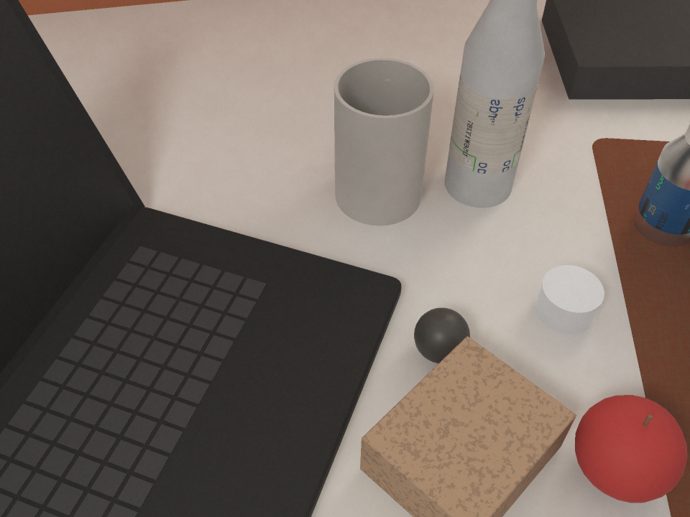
Find the distance between the mug seen at (381, 143) and the camera. Round it. Answer: 55cm
The laptop seen at (157, 332) further away than the box seen at (465, 438)? Answer yes or no. Answer: Yes
Which is farther out, the surface at (619, 383) or the surface at (504, 186)? Answer: The surface at (504, 186)
Which is nearest the camera out of the ball seen at (440, 333) and the surface at (146, 234)? Answer: The ball seen at (440, 333)
is the surface at (397, 476) closer than 20cm to the camera
Answer yes or no. Answer: No
